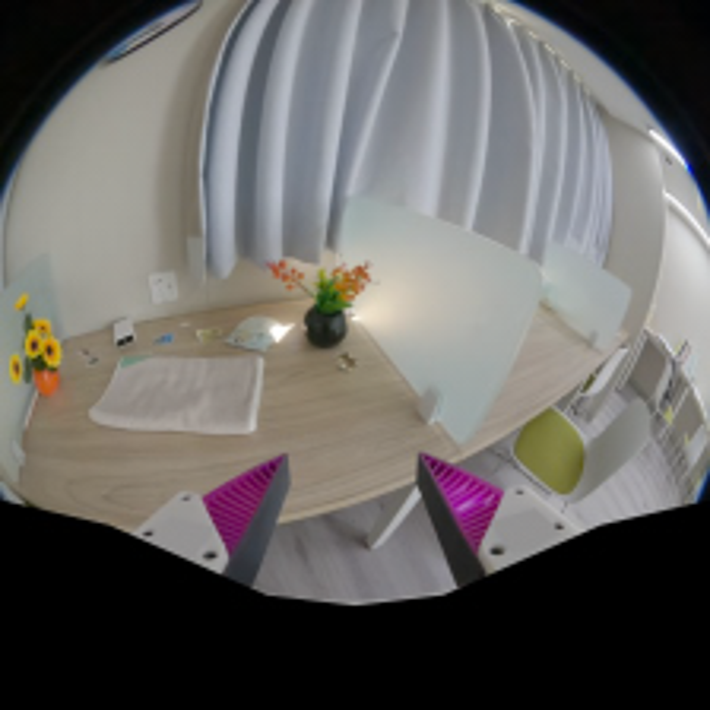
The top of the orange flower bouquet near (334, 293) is 0.196 m above the tabletop.
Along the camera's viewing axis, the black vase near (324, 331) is 0.609 m out.
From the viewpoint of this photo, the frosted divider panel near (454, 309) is 0.413 m away.
